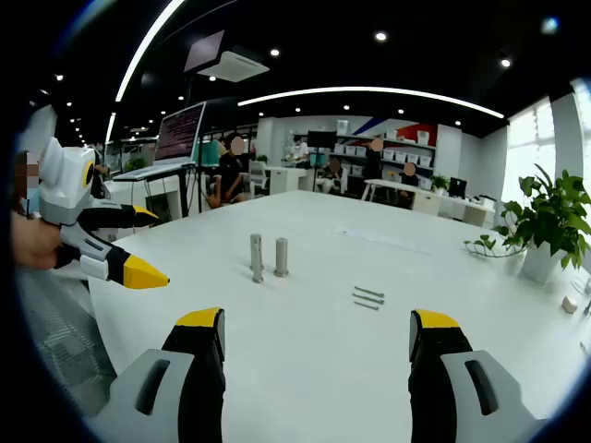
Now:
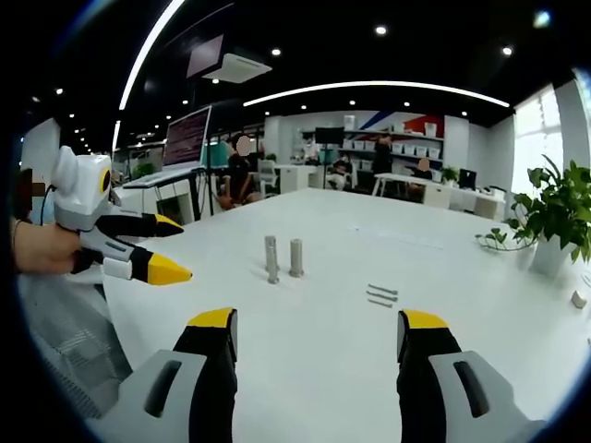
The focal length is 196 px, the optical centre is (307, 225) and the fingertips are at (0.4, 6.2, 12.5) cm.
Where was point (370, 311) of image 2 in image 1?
[357, 313]
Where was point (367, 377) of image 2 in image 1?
[355, 379]
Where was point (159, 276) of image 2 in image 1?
[135, 279]
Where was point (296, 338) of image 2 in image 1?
[281, 338]
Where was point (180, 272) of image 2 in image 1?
[157, 277]
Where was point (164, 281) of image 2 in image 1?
[140, 285]
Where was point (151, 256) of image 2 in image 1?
[128, 257]
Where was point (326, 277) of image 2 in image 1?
[311, 278]
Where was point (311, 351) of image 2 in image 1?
[297, 351]
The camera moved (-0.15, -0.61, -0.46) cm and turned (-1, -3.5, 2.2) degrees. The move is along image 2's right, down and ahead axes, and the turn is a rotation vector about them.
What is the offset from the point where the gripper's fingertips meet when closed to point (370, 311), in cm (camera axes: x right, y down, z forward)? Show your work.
In image 1: (357, 313)
Lens distortion: too large to triangulate
Estimated depth ≈ 25.0 cm
Right of the camera ≈ 9.0 cm
Down from the camera ≈ 12.2 cm
Offset = (right, down, depth) - fingertips = (9.0, 12.2, 25.0) - (0.4, 6.2, 12.5) = (8.6, 6.0, 12.5) cm
Would the fingertips close on that exact spot? no
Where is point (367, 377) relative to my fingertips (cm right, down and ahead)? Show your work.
In image 1: (355, 379)
Lens distortion: too large to triangulate
Estimated depth ≈ 14.9 cm
Right of the camera ≈ 6.1 cm
Down from the camera ≈ 15.7 cm
Offset = (right, down, depth) - fingertips = (6.1, 15.7, 14.9) - (0.4, 6.2, 12.5) = (5.7, 9.5, 2.4) cm
Would the fingertips close on that exact spot? no
